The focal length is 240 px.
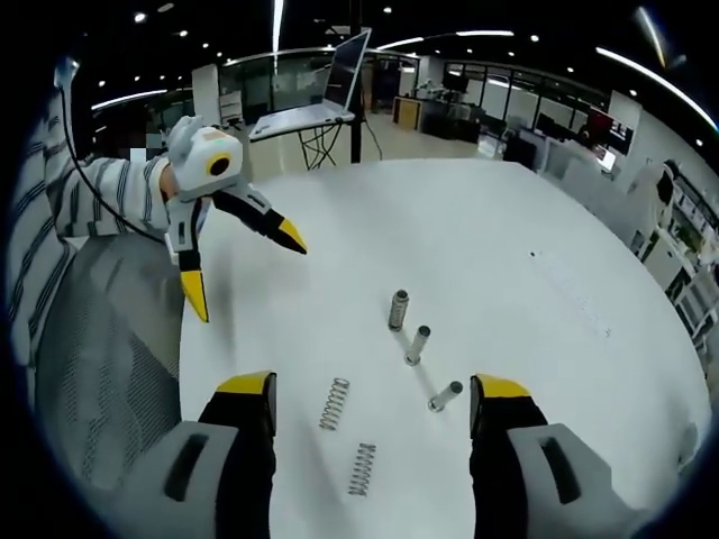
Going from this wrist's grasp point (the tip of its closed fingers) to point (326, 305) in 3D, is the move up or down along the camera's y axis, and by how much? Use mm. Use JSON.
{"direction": "up", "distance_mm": 23}

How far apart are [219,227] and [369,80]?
5.755 meters

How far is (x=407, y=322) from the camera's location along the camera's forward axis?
0.272m

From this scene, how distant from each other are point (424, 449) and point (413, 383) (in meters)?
0.071

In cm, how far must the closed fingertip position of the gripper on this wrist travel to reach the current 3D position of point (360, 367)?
11.2

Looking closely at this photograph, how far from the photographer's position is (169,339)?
0.764 feet

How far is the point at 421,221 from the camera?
426mm

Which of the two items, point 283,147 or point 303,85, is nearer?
point 283,147

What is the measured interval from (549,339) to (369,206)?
39.6 centimetres

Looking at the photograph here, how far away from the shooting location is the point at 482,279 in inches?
12.87

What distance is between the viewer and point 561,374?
0.212 metres

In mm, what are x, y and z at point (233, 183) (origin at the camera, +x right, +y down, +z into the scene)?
(-156, -104, 227)

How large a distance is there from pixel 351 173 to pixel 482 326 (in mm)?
490

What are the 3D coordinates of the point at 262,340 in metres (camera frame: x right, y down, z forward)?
(-0.122, 0.076, 0.246)

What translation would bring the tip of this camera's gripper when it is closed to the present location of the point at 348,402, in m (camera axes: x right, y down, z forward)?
(-0.023, 0.062, 0.079)

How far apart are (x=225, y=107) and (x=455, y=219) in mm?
5185

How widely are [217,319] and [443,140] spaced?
478.2cm

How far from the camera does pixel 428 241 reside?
38.3 centimetres

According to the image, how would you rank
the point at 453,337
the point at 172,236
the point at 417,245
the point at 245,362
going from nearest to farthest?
the point at 172,236
the point at 245,362
the point at 453,337
the point at 417,245

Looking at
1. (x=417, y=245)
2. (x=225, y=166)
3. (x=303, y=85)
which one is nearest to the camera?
(x=225, y=166)

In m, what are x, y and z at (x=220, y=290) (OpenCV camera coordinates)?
(-0.212, 0.023, 0.293)

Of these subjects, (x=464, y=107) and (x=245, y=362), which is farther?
(x=464, y=107)

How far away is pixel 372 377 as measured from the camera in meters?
0.224

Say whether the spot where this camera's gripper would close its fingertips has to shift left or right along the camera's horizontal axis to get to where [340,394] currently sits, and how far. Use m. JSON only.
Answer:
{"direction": "left", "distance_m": 0.031}

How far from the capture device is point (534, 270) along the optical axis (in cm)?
34.7

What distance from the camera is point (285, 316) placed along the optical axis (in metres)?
0.272

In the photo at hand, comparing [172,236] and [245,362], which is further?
[245,362]
